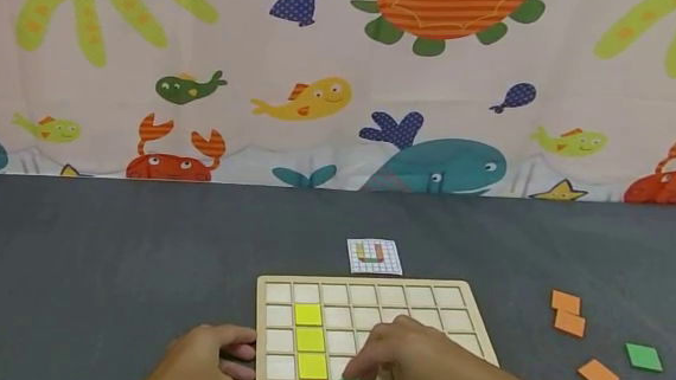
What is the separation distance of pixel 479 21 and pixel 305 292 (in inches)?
14.30

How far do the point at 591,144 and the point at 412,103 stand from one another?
21.9 centimetres

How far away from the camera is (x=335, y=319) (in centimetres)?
60.9

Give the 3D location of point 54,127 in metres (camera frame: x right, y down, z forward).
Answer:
(-0.356, -0.085, 0.674)

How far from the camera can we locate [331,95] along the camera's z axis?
66.2cm

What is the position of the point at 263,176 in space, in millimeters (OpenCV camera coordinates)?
(-97, -19, 749)

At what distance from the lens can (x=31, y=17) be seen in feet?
1.841

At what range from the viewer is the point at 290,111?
67.7 cm

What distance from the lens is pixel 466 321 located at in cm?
62.5

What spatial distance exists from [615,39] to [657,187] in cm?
25.5

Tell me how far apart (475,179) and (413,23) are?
10.35 inches

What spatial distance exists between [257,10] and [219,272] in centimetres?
32.0

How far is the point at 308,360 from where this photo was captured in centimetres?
56.9

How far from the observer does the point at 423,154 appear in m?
0.741

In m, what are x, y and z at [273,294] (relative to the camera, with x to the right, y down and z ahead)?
(-0.069, 0.121, 0.622)

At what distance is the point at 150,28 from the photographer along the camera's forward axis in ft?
1.916

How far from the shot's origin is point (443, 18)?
604mm
